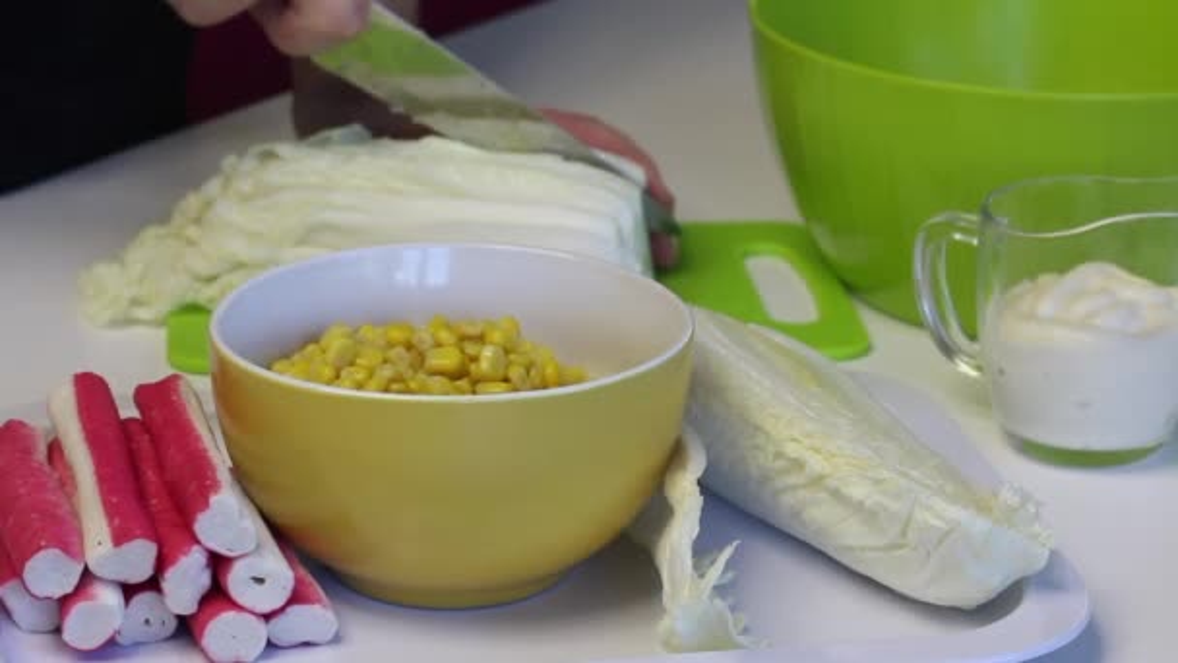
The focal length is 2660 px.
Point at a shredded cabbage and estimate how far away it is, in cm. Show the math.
Location: (359, 216)
Edges: (84, 274), (638, 185)
Apparent size = sqrt((638 - 84)^2 + (274 - 185)^2) = 561 px
Physical size ≈ 21.0 cm
Distance = focal length * physical size / apparent size = 2660 * 21.0 / 561 = 99.6 cm
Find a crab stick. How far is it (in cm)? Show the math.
Location: (103, 481)
Edges: (76, 375), (132, 582)
Apparent size = sqrt((132 - 76)^2 + (582 - 375)^2) = 214 px
Physical size ≈ 5.9 cm
Distance = focal length * physical size / apparent size = 2660 * 5.9 / 214 = 73.3 cm
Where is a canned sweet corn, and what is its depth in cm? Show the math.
Location: (429, 359)
Edges: (278, 359), (584, 371)
Apparent size = sqrt((584 - 278)^2 + (371 - 359)^2) = 306 px
Physical size ≈ 8.9 cm
Distance = focal length * physical size / apparent size = 2660 * 8.9 / 306 = 77.4 cm
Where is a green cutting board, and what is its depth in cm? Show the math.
Location: (690, 280)
Edges: (167, 332), (836, 280)
Apparent size = sqrt((836 - 167)^2 + (332 - 280)^2) = 671 px
Physical size ≈ 26.5 cm
Distance = focal length * physical size / apparent size = 2660 * 26.5 / 671 = 105.1 cm
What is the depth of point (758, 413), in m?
0.792
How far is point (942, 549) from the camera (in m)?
0.741
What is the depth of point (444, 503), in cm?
71.4
